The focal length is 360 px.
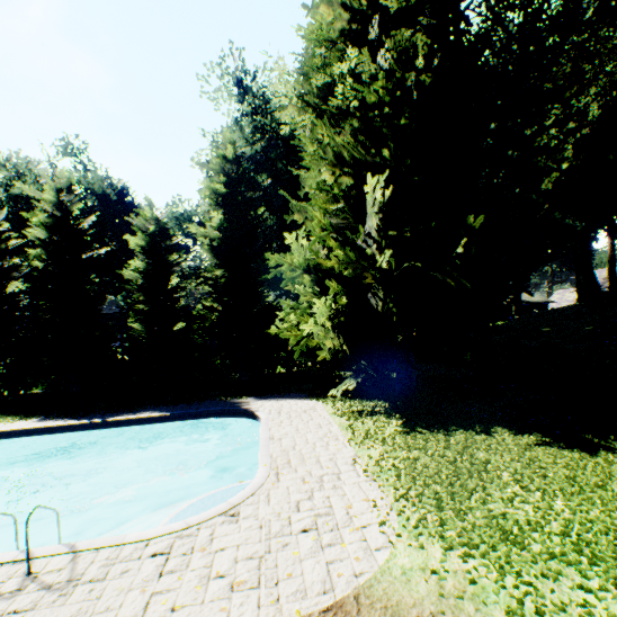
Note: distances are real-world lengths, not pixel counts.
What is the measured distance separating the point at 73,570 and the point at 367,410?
406 inches

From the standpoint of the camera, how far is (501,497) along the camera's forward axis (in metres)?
6.76

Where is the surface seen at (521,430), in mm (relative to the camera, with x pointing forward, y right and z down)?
(10364, 6470, 3706)

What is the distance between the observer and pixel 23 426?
15.9 m

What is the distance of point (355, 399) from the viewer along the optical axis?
53.7ft

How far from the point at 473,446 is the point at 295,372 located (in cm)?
1837

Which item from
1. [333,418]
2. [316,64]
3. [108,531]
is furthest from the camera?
[316,64]

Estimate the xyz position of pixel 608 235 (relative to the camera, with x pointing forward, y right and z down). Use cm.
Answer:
(3283, 2853, -683)

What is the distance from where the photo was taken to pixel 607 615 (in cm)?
393

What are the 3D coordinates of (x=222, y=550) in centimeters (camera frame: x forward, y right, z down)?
(596, -142, 406)

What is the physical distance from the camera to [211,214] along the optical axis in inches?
985

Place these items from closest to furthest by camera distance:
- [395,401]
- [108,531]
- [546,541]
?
[546,541] < [108,531] < [395,401]

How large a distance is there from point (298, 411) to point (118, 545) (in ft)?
29.7

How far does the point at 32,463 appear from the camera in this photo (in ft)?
50.7

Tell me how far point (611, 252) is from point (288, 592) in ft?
135

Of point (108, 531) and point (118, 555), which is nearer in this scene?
point (118, 555)

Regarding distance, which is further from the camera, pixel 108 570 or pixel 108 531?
pixel 108 531

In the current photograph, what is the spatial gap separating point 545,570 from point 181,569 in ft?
17.7

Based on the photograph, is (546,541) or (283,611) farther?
(546,541)

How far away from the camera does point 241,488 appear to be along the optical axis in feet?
27.6

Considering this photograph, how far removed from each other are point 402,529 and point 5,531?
13.1 meters

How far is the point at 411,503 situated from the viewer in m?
6.77

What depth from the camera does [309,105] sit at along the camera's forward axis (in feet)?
53.8
